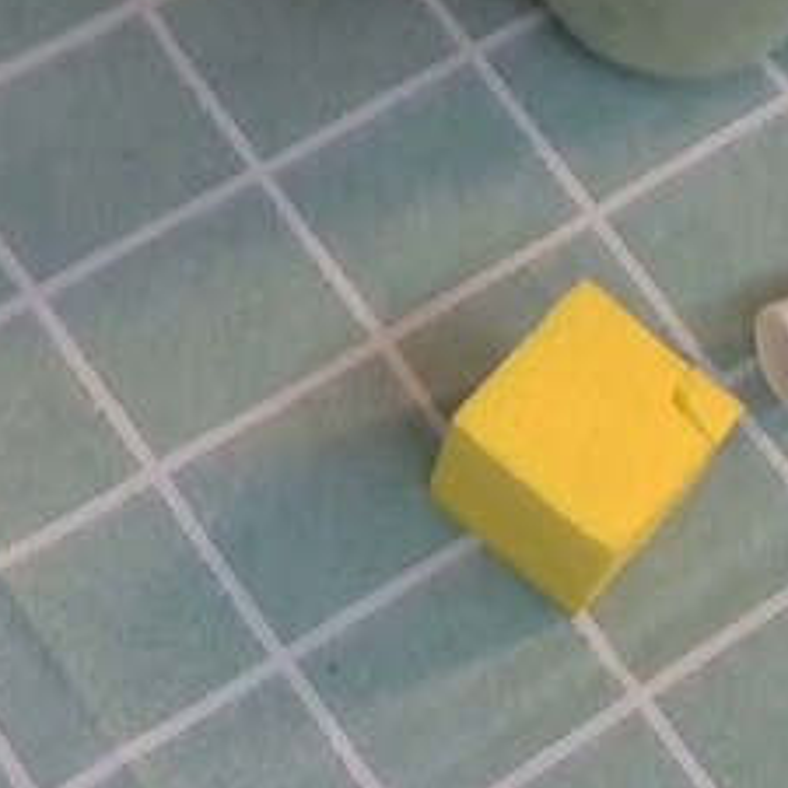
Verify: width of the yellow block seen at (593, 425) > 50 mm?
No.

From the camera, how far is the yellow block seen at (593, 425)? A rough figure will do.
About 35 cm.

